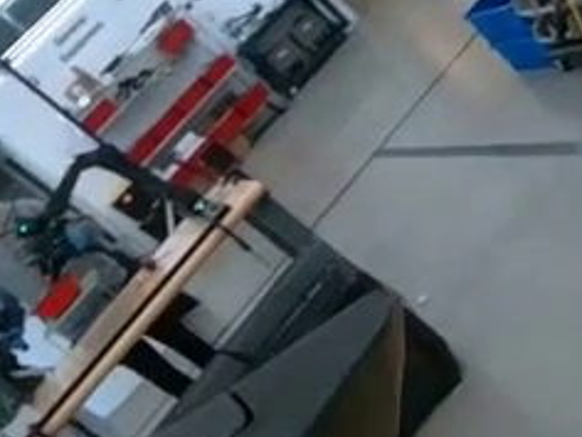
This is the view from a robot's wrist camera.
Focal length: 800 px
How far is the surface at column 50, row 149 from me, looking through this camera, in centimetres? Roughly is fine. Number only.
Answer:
494
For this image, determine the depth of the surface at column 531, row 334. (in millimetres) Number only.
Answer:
2429
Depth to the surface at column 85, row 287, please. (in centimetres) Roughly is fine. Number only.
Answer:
313
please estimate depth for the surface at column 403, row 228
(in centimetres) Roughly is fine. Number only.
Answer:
390
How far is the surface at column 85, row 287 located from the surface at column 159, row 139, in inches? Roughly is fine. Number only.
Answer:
95
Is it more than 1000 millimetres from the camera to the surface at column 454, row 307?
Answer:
yes
